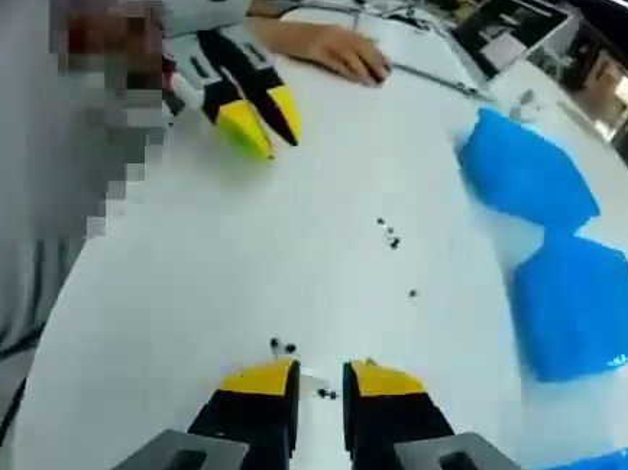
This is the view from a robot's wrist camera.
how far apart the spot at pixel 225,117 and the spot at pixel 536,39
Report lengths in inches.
about 20.5 inches

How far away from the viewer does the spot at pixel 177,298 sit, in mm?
about 168 millimetres

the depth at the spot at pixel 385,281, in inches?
about 7.9 inches

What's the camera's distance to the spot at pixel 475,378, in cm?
about 16.9 centimetres

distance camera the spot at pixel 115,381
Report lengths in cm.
about 13.0 centimetres

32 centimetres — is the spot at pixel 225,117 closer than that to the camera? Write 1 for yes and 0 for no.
1

